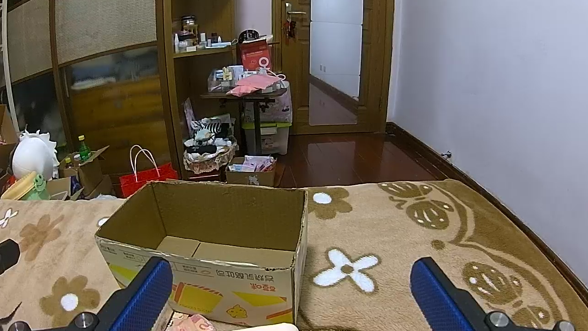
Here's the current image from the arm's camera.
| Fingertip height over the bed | 20 centimetres. |
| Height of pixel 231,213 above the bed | 6 centimetres. |
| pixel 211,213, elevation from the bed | 6 centimetres. |
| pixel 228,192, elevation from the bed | 9 centimetres. |
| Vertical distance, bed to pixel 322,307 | 0 centimetres. |
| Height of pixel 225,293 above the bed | 6 centimetres. |
